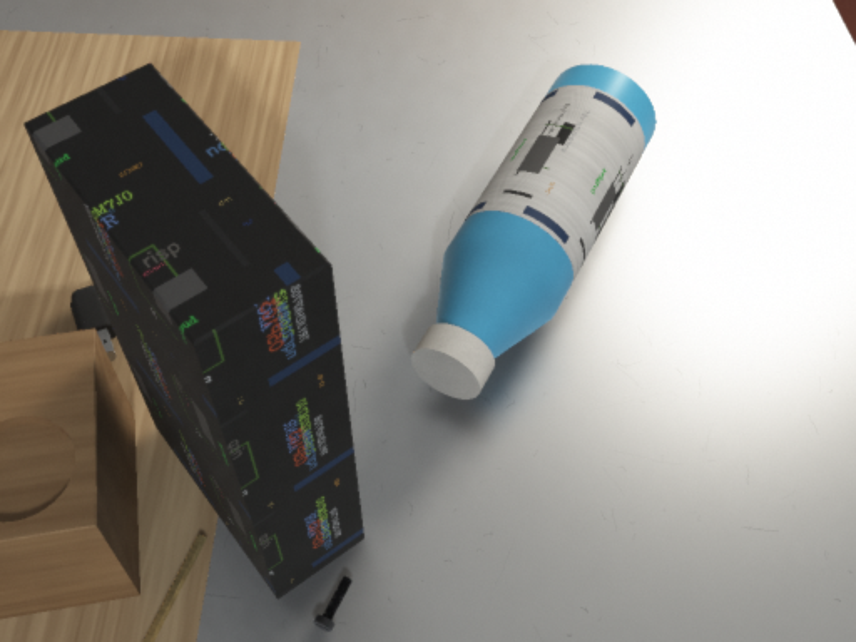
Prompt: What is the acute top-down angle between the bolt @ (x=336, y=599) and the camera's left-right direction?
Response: About 65°

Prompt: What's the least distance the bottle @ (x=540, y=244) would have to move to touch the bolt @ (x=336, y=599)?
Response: About 8 cm

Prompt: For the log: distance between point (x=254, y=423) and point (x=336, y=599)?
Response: About 12 cm

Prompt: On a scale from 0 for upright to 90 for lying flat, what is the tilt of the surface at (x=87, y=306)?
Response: About 89°

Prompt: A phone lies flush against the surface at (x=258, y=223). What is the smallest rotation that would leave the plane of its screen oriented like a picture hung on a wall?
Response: About 90°

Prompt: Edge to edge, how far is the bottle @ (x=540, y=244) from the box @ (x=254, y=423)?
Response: About 5 cm

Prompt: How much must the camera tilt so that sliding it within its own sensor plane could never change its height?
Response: About 34°

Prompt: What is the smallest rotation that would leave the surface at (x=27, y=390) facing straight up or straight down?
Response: About 0°

